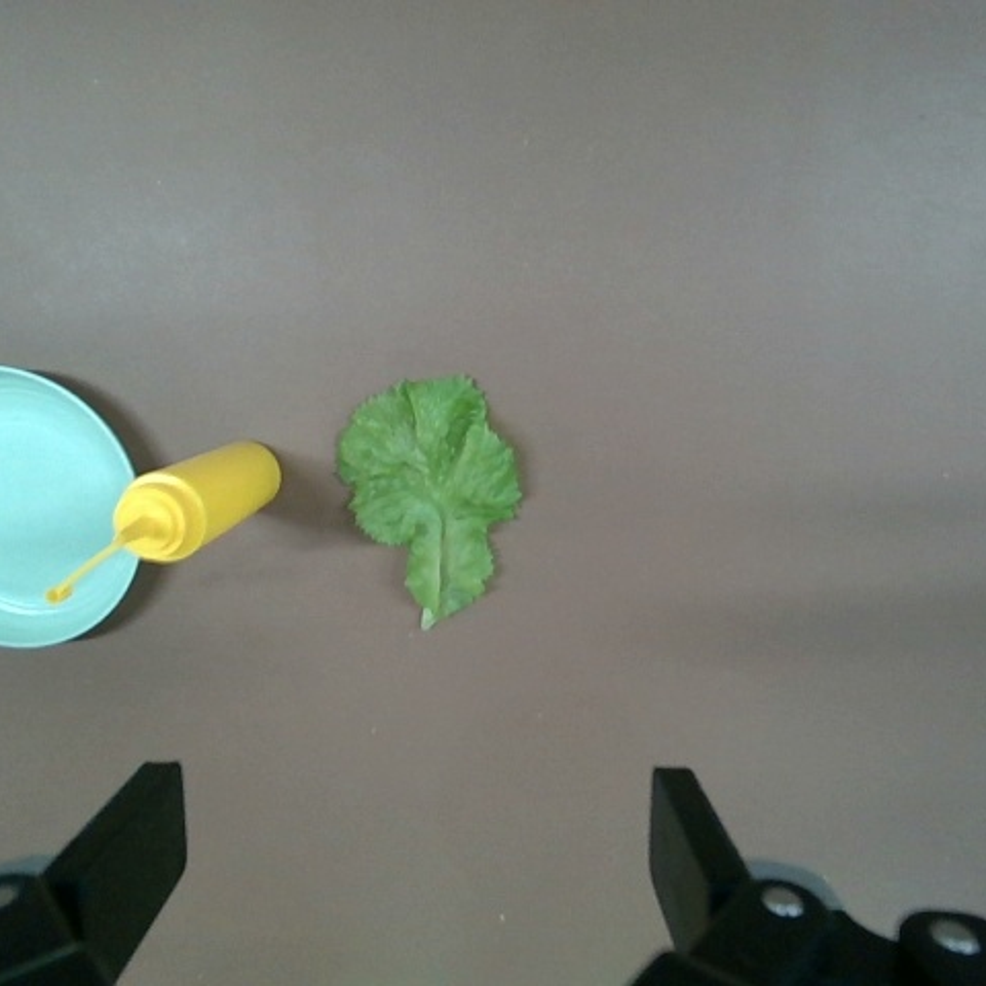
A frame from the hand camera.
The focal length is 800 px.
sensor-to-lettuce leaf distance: 21 inches
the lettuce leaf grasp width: 4 inches
